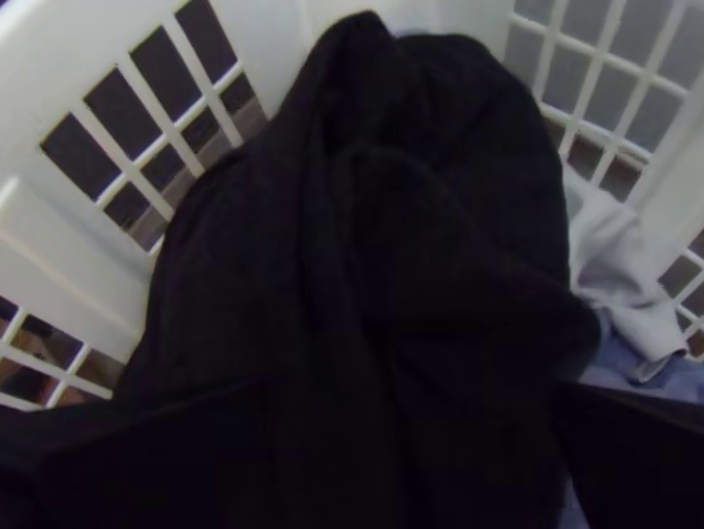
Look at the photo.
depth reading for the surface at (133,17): 0.133 m
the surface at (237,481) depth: 0.091 m
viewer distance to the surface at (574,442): 0.091 m
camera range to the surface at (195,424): 0.077 m
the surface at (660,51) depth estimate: 0.135 m
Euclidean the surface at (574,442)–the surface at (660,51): 0.141 m
